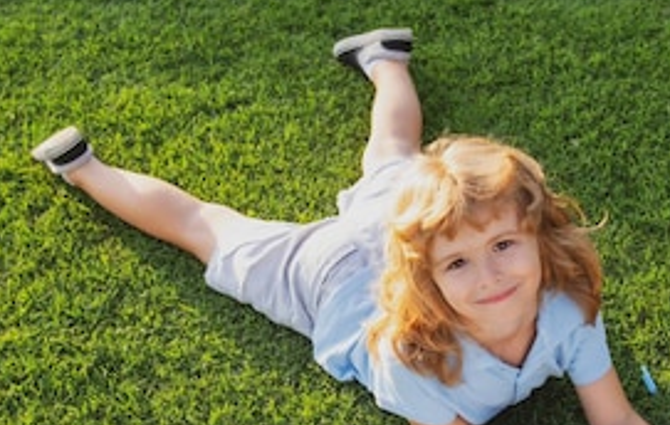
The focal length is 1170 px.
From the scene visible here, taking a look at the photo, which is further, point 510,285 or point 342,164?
point 342,164

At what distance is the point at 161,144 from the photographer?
3.48 meters

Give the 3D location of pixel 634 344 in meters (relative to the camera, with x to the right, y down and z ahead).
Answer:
(0.71, 0.31, 2.71)

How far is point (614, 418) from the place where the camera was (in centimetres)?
245

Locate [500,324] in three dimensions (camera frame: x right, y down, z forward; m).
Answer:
(0.33, 0.23, 2.36)

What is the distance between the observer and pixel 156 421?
272cm

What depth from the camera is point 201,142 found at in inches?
137

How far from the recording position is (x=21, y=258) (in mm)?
3177

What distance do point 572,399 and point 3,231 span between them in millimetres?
1587

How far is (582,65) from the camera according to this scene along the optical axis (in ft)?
11.6

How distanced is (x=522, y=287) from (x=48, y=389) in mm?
1203

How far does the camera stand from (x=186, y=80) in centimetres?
369

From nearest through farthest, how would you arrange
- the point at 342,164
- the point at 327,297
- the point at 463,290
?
1. the point at 463,290
2. the point at 327,297
3. the point at 342,164

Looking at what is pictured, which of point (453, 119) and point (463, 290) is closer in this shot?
point (463, 290)

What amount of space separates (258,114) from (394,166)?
0.63 m

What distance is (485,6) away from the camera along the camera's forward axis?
384 cm

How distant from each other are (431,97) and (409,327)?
1.28 m

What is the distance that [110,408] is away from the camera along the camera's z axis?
2.76 meters

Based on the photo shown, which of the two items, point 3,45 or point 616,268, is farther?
point 3,45

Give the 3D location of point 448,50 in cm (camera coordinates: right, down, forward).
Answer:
(35, -50, 366)

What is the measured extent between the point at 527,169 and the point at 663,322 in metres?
0.72

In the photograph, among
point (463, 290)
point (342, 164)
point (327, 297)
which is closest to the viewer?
point (463, 290)

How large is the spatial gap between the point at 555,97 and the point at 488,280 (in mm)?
1353
